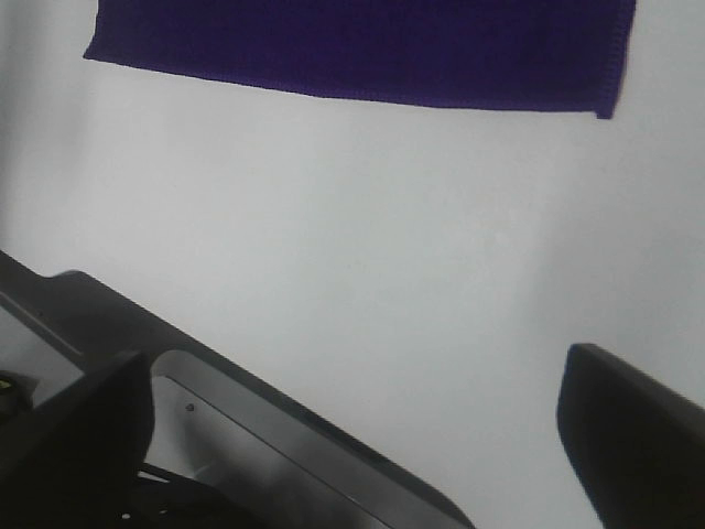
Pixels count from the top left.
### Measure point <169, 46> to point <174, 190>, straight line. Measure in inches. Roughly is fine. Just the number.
3

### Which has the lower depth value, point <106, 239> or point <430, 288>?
point <430, 288>

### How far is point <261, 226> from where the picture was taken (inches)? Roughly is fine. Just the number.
13

